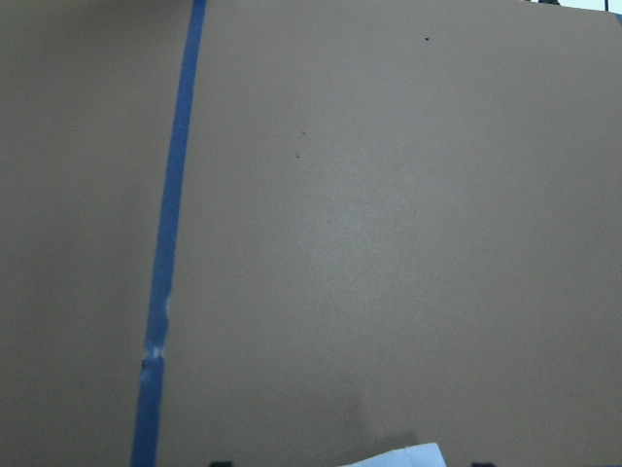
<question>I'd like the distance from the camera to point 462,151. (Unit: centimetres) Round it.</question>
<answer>31 cm.</answer>
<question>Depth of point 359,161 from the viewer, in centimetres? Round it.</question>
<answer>29 cm.</answer>
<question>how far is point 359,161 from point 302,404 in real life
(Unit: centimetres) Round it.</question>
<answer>16 cm.</answer>
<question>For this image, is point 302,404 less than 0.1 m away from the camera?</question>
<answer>No.</answer>
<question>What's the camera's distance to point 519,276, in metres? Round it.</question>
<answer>0.26 m.</answer>
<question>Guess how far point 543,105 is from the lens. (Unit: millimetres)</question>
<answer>355 mm.</answer>
